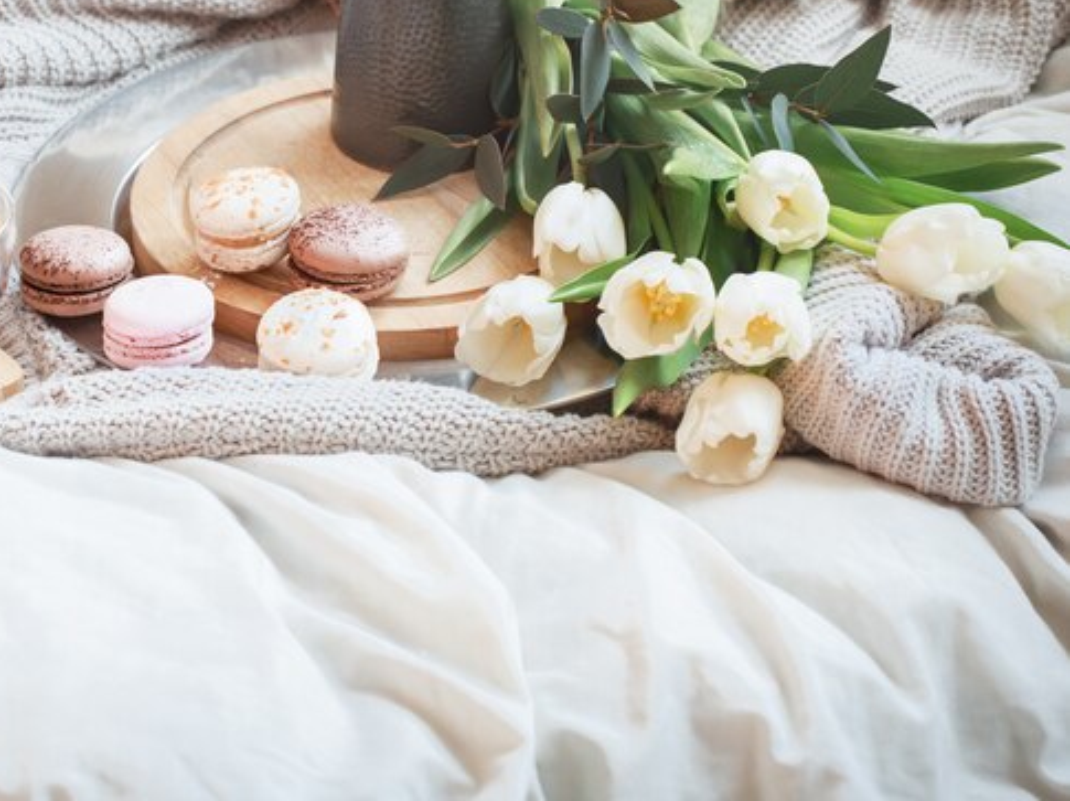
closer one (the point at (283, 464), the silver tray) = point at (283, 464)
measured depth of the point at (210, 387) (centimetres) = 105.7
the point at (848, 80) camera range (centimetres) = 111.5
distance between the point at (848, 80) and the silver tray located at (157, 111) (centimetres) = 35.3
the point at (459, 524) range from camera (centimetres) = 100.1
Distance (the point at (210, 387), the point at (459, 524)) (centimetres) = 13.0
